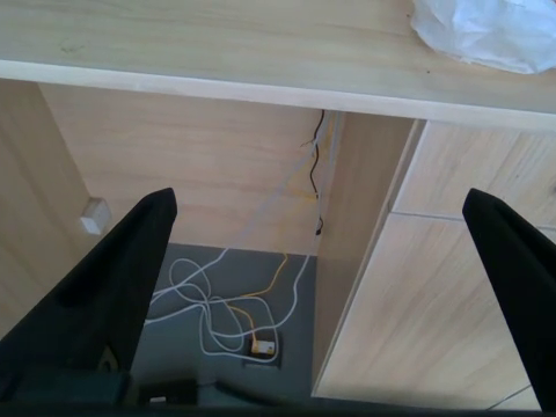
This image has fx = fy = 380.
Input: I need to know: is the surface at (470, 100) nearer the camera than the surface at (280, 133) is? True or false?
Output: True.
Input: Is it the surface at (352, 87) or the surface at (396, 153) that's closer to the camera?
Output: The surface at (352, 87).
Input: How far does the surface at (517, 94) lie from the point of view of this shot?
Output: 13.1 inches.
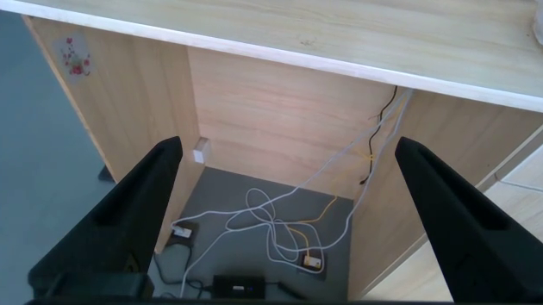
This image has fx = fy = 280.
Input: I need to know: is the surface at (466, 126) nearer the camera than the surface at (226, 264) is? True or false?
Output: True.
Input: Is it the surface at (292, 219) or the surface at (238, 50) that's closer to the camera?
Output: The surface at (238, 50).
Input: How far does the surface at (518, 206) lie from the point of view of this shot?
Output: 18.5 inches.
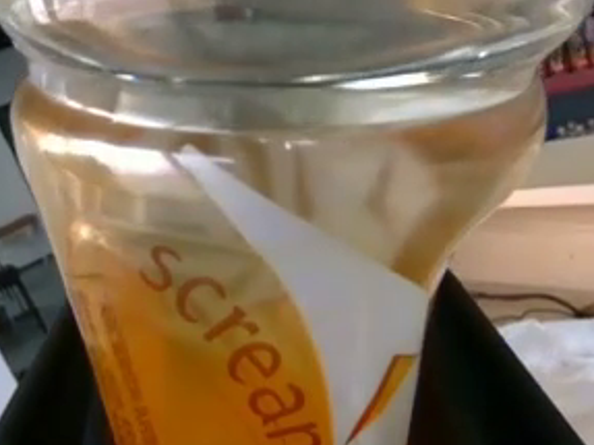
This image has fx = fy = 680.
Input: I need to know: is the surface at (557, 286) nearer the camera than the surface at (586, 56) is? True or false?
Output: True.
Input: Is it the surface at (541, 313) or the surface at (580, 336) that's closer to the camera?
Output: The surface at (580, 336).
